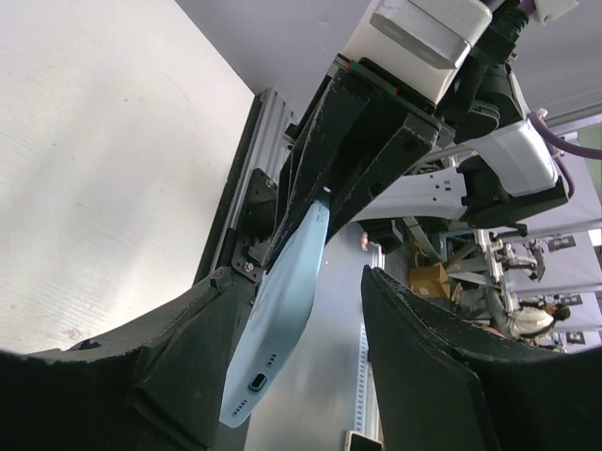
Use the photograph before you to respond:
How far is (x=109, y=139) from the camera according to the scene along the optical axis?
1.444 feet

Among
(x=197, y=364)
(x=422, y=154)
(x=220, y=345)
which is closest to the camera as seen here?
(x=197, y=364)

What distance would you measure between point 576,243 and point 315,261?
3626 millimetres

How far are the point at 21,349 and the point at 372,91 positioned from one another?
36.0 centimetres

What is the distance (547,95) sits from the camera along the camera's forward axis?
674 mm

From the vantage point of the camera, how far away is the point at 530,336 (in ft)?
10.048

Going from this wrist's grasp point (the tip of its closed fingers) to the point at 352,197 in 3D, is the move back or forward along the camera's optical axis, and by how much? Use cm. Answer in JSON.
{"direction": "forward", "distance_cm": 7.9}

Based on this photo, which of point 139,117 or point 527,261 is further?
point 527,261

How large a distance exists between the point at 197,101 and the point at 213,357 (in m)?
0.554

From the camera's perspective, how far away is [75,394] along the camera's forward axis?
48mm

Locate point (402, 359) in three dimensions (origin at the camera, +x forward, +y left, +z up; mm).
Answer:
(90, -25, -32)

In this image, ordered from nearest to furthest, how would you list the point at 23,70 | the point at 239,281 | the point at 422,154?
the point at 422,154, the point at 23,70, the point at 239,281

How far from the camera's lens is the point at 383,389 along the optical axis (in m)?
0.112

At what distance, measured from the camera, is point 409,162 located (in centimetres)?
20.9

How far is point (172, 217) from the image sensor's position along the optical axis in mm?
497

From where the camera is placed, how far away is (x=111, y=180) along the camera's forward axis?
16.95 inches

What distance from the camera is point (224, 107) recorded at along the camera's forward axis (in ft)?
2.117

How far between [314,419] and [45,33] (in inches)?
26.94

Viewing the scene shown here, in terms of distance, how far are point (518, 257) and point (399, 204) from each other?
2.826 metres

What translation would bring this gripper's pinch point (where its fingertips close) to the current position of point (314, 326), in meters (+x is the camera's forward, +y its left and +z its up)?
(0.567, -0.026, -0.171)

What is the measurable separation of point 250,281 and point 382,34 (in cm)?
45.6

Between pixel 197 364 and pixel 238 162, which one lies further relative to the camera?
pixel 238 162

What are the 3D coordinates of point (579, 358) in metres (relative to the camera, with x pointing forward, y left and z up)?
(0.038, -0.029, -0.014)

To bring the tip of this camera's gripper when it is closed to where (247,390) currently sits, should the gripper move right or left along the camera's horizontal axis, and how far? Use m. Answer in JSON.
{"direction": "left", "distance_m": 0.021}

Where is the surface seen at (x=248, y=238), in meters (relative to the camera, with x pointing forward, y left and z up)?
(0.596, 0.085, -0.015)

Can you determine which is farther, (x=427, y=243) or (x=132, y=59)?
(x=427, y=243)

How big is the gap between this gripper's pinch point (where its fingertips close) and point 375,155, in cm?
10.1
